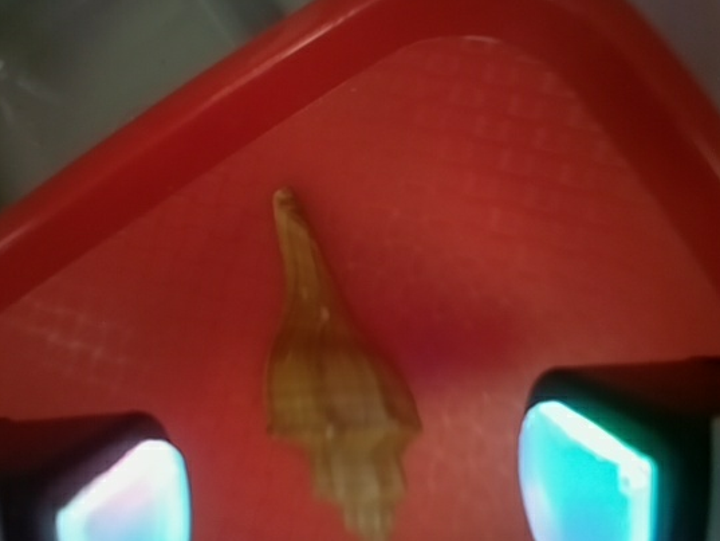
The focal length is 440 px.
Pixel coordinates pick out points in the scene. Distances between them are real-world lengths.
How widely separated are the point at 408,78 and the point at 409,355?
76mm

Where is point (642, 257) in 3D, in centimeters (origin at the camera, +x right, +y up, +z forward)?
(7.5, 0.3, 11.5)

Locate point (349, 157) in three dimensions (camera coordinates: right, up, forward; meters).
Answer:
(-0.003, 0.031, 0.121)

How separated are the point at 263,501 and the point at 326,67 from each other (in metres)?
0.117

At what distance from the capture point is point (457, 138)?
120 mm

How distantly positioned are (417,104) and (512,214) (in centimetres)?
4.0

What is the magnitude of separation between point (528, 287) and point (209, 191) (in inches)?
3.55

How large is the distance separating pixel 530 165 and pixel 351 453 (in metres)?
0.086

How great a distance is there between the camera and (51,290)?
0.122m

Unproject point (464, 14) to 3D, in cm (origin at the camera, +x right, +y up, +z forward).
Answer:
(2.9, 7.2, 12.0)

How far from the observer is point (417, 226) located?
0.387 feet

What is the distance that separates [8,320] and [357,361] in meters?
0.105

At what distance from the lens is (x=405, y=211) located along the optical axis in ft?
0.390

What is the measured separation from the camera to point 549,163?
0.388 ft

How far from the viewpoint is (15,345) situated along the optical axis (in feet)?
0.395

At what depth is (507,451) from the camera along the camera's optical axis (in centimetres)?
11.2

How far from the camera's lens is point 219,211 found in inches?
4.79

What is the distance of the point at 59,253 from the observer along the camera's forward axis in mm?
119
